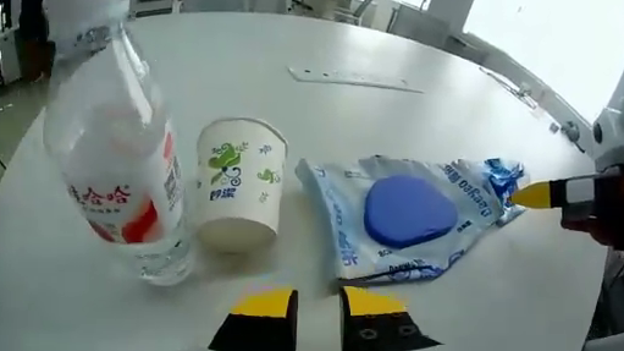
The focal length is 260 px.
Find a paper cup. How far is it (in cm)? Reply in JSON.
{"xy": [241, 185], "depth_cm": 14.9}
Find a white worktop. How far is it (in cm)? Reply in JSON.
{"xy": [409, 118], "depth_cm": 39.4}
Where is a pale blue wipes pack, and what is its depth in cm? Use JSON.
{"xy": [403, 215], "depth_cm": 21.9}
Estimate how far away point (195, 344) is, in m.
0.121
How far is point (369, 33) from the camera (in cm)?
88.1
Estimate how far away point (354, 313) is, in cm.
9.0
